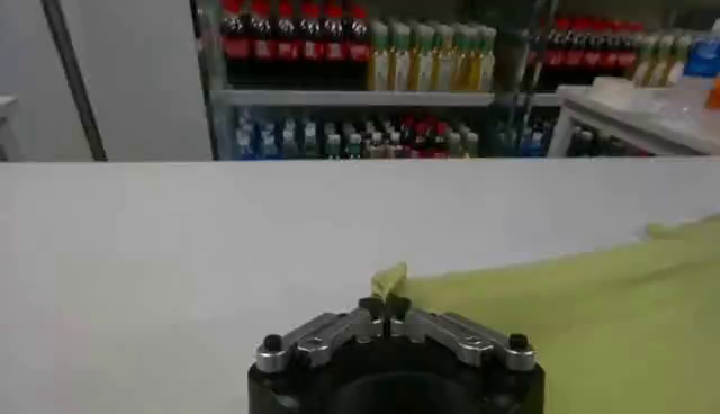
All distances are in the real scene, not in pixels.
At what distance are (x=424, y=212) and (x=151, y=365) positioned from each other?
0.942ft

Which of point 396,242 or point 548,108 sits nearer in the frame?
point 396,242

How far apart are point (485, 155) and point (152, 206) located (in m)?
1.180

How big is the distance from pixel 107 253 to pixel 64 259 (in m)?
0.031

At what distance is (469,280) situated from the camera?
0.960 ft

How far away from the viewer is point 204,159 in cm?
174.0

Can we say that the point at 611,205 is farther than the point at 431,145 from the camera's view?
No

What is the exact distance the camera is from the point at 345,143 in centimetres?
127.4

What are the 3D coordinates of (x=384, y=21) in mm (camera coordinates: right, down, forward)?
(74, -617, 1204)

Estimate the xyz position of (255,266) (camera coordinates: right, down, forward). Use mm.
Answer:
(-90, 47, 318)

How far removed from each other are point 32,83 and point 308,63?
3.975 feet

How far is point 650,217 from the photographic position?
42.7cm

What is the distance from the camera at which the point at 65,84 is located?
1.496 m

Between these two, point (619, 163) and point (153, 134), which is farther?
point (153, 134)

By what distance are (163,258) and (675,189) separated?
626 mm

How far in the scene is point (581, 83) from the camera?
1332mm

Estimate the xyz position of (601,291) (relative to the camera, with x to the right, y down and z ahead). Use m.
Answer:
(0.192, 0.064, 0.296)

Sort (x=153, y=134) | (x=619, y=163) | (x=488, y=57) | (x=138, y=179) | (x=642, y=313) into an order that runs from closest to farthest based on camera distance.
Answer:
(x=642, y=313) → (x=138, y=179) → (x=619, y=163) → (x=488, y=57) → (x=153, y=134)

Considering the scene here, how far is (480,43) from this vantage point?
118.8 cm

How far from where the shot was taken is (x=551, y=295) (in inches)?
11.34

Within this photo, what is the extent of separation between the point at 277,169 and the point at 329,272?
0.708 feet

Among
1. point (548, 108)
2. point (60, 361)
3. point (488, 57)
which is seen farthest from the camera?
point (548, 108)

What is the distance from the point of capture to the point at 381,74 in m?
1.167
